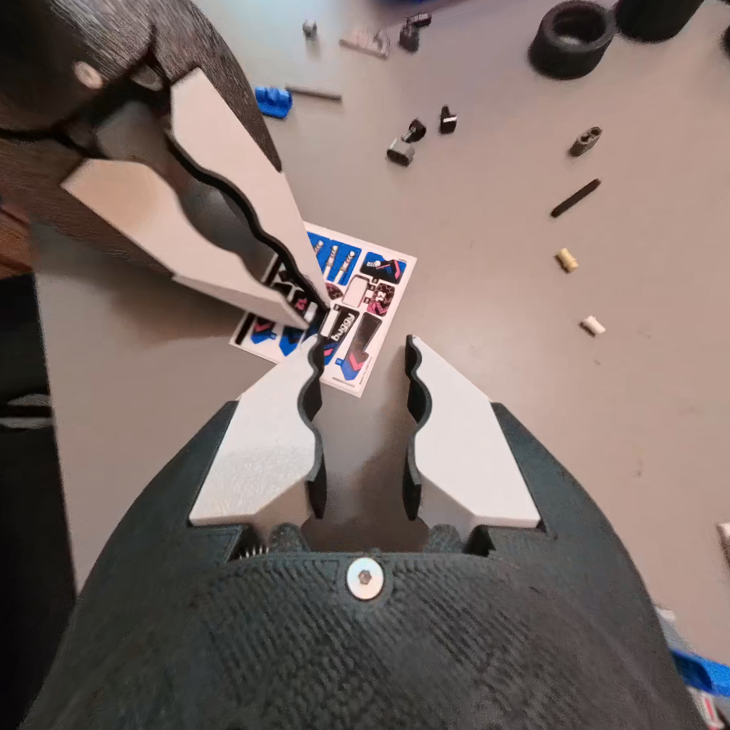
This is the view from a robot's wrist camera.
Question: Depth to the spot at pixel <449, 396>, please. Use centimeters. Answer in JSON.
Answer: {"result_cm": 9.4}

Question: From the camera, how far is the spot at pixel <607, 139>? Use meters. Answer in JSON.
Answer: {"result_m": 0.181}

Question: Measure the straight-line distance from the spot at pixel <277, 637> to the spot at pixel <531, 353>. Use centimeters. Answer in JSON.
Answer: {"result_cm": 15.8}

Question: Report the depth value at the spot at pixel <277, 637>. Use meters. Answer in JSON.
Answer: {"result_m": 0.043}

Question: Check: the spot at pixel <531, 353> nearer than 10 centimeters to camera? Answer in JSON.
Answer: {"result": false}

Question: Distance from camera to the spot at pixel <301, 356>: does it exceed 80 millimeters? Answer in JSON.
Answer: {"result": true}

